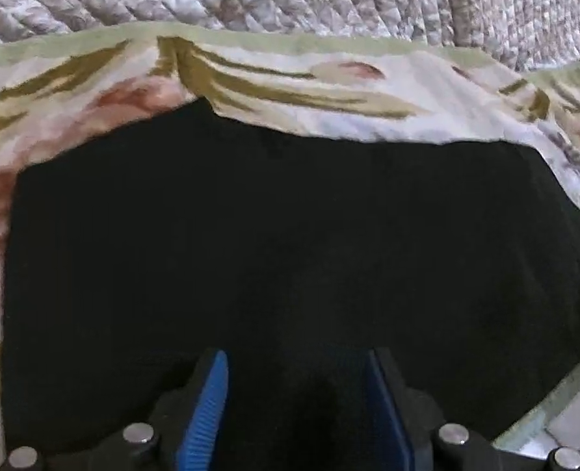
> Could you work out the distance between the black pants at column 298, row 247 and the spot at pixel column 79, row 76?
Somewhere around 252 millimetres.
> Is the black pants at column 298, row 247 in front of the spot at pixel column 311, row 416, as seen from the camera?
no
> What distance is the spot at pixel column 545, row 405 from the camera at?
Looks like 168 millimetres.
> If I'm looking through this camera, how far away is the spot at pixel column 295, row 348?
Its depth is about 146 millimetres.
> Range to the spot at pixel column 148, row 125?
Depth: 212 millimetres.
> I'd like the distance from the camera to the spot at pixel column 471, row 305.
The spot at pixel column 471, row 305 sits about 184 millimetres away.
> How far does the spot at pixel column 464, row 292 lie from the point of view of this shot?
I'd say 189 millimetres.
